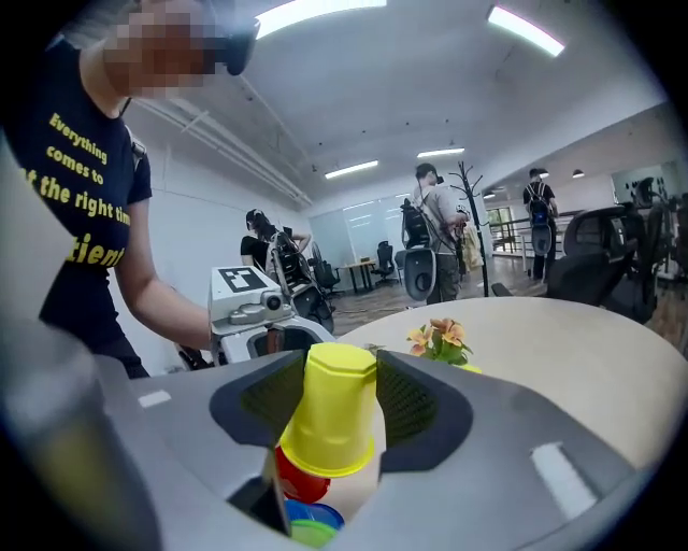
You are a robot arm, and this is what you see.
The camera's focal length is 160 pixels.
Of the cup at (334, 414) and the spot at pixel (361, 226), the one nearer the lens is the cup at (334, 414).
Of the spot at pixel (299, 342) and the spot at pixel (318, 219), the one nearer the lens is the spot at pixel (299, 342).
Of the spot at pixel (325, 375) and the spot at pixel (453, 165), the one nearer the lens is the spot at pixel (325, 375).
